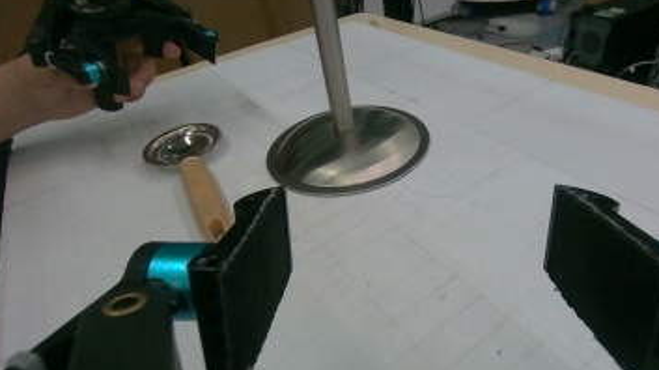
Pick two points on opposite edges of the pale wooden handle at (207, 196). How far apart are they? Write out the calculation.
Physical size ≈ 2.3 cm
Edges: (190, 203), (220, 192)
Size in pixels = √((220 - 190)² + (203 - 192)²) = 32 px
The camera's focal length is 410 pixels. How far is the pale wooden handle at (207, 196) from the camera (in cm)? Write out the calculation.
Depth = focal length × physical size / size in pixels = 410 × 2.3 / 32 = 29.5 cm
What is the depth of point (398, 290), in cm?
23.7
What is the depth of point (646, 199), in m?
0.270
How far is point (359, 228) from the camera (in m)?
0.283
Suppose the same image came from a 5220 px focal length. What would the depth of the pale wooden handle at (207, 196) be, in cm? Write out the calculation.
Depth = focal length × physical size / size in pixels = 5220 × 2.3 / 32 = 375.2 cm
